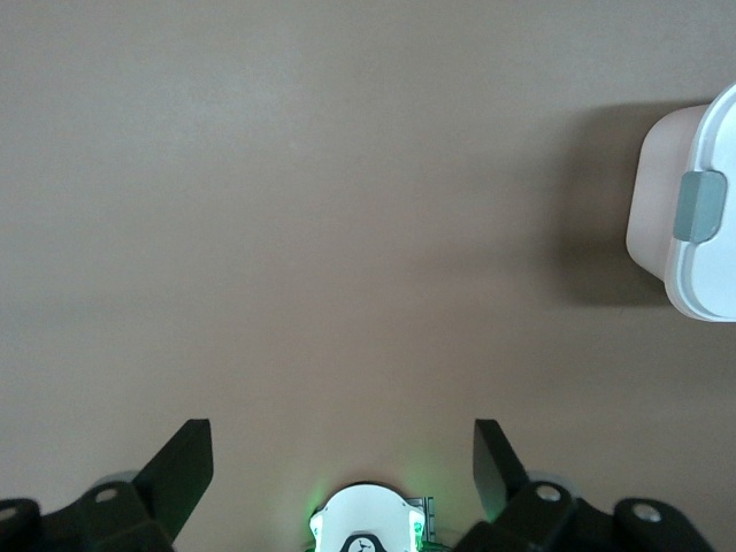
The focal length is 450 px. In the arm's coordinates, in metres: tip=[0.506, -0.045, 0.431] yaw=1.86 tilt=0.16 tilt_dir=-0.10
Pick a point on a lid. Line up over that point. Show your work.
Lid: at (702, 263)
Going straight down, the gripper lands at: (383, 251)
Gap right in the picture ≈ 0.313 m
Gap up in the picture ≈ 0.010 m, ignoring height (the point only appears below the landing spot because of the viewpoint)
Picture right, in the arm's axes = (cos(yaw), sin(yaw)) = (cos(1.86), sin(1.86)) = (-0.285, 0.958)
Picture up, in the arm's axes = (-sin(yaw), cos(yaw)) = (-0.958, -0.285)
Move = gap right * picture right + gap up * picture up = 0.313 * (-0.285, 0.958) + 0.010 * (-0.958, -0.285) = (-0.099, 0.297) m
Target = tip + move = (0.506, -0.045) + (-0.099, 0.297) = (0.407, 0.252) m
Length of the move = sqrt((-0.099)^2 + 0.297^2) = 0.313 m
Lined up to begin with (within 0.02 m)? 0.313 >= 0.02, so no
